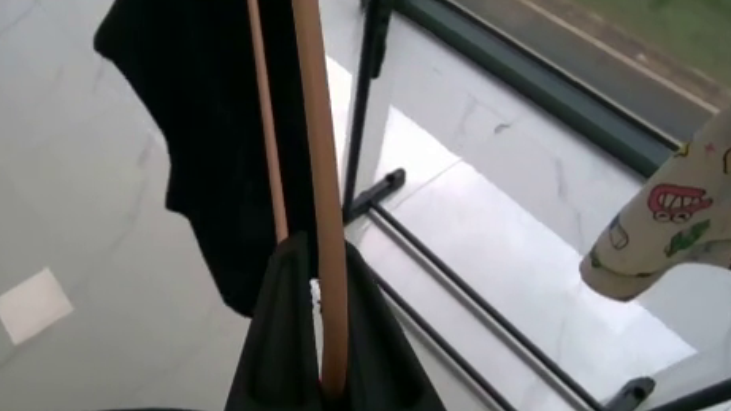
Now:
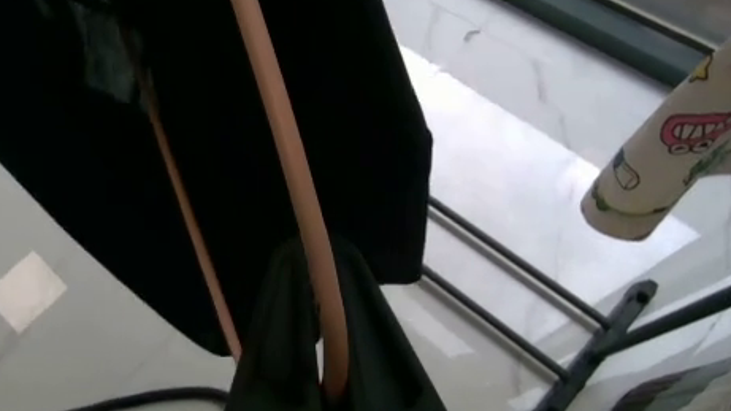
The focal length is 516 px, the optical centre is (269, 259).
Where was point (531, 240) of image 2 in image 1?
[538, 322]
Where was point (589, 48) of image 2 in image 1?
[608, 156]
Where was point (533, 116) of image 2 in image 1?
[551, 209]
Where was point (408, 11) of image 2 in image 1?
[445, 99]
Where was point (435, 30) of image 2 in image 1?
[468, 119]
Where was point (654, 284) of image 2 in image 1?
[651, 382]
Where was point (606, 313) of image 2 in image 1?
[603, 401]
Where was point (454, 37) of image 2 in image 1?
[485, 127]
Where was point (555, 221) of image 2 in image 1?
[561, 310]
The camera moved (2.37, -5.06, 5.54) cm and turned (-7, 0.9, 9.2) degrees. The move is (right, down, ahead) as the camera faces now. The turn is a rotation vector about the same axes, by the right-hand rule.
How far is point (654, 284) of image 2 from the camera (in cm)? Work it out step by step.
Same point in image 1: (651, 382)
Lens distortion: small
Without the rotation = (651, 382) rotated by (7, -0.9, -9.2) degrees = (643, 256)
Parallax in y = 256 - 284 = -28 px
Pixels from centre = 256 - 259 = -3 px
Depth = (focal length × move down - pixels from centre × move ahead) / parallax = (516 × (-5.06) - (-3) × 5.54) / (-28) = (-2610.96 - (-16.62)) / (-28) = -2594.34 / (-28) = 92.7 cm
